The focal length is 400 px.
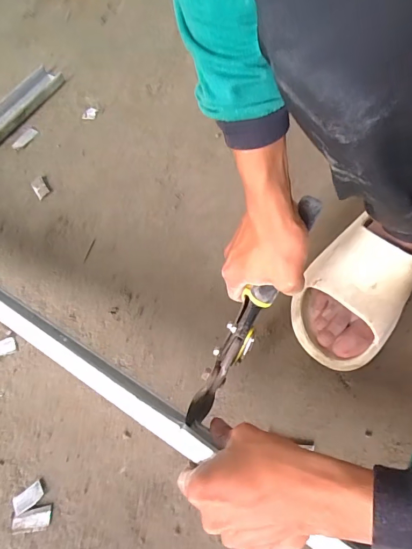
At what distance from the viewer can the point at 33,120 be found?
660mm

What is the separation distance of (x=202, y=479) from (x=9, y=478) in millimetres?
261

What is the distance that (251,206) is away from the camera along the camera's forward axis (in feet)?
1.060

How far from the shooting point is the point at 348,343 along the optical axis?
1.424 ft

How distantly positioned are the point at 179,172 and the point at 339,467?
0.449m

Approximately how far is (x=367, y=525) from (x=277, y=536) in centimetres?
6.2

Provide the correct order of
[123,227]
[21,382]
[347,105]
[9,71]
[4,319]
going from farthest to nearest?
[9,71], [123,227], [21,382], [4,319], [347,105]

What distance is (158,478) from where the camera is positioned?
0.424 metres

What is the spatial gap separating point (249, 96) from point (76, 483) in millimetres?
414

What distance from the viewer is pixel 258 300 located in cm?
35.7

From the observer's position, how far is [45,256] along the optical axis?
546 mm

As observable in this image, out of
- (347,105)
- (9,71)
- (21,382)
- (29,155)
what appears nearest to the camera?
(347,105)

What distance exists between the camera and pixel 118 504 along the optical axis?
41.4 centimetres

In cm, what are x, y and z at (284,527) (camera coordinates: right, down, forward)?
(5.4, 17.4, 27.1)

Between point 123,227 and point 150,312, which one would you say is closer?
point 150,312

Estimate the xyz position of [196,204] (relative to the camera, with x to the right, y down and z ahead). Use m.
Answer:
(-0.014, -0.100, 0.565)

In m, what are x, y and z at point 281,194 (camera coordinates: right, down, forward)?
(0.059, -0.064, 0.312)

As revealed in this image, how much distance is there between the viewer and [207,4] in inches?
8.80

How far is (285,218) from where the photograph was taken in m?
0.319

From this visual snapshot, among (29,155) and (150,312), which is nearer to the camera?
(150,312)

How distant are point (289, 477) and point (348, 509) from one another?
0.132 feet

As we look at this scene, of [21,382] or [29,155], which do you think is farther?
[29,155]

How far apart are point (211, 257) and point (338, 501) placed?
336mm
